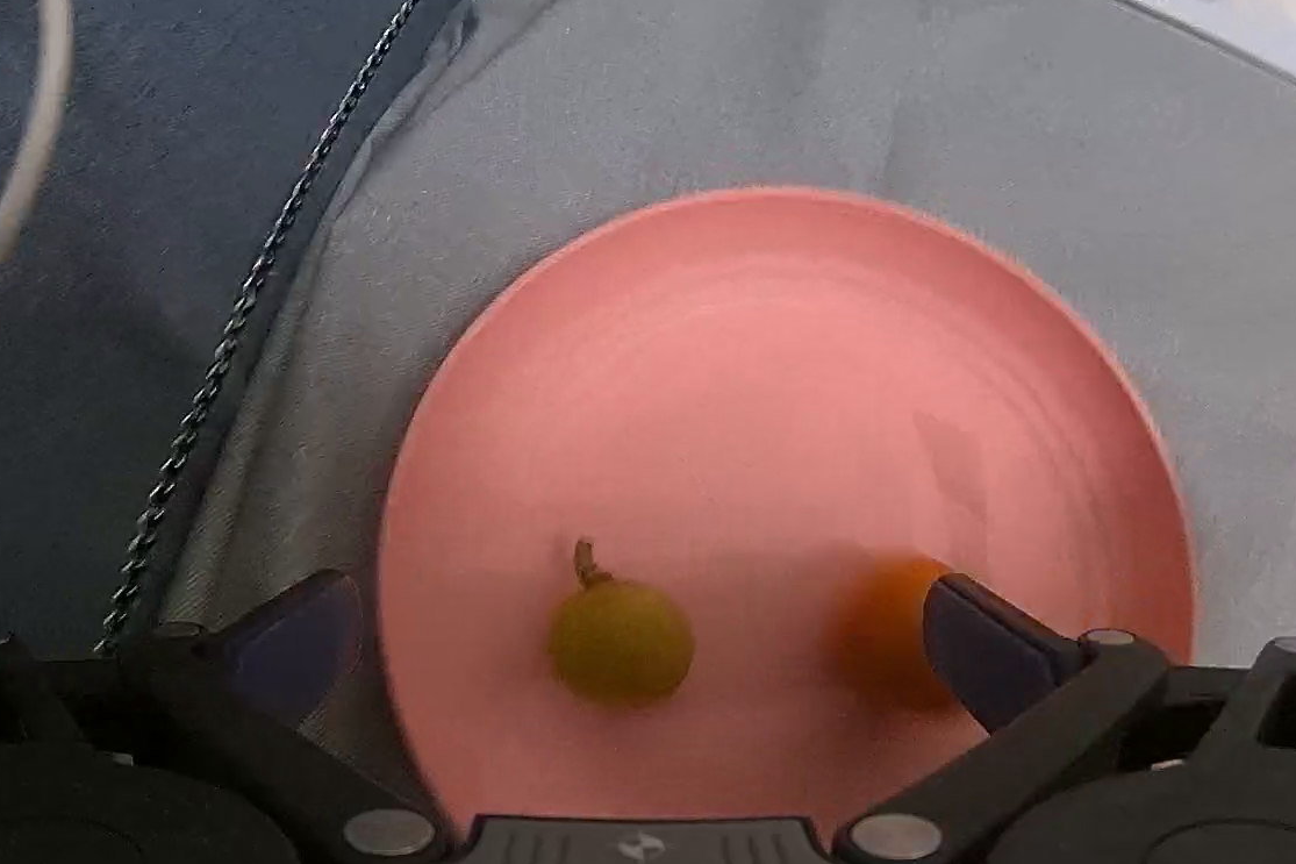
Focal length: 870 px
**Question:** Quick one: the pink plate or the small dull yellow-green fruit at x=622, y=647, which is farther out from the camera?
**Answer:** the pink plate

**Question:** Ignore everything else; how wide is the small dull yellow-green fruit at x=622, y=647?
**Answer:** 31 mm

